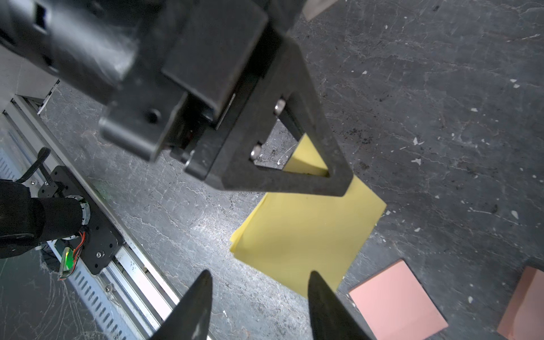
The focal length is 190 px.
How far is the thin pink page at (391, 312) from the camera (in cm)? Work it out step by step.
Physical size ≈ 7.7 cm
Endpoints: (369, 326), (425, 292)
Size in the image = √((425 - 369)² + (326 - 292)²) = 66 px
Depth = focal length × physical size / size in the image = 190 × 7.7 / 66 = 22.2 cm
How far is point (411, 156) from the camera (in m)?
0.249
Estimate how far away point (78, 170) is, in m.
0.353
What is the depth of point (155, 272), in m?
0.300
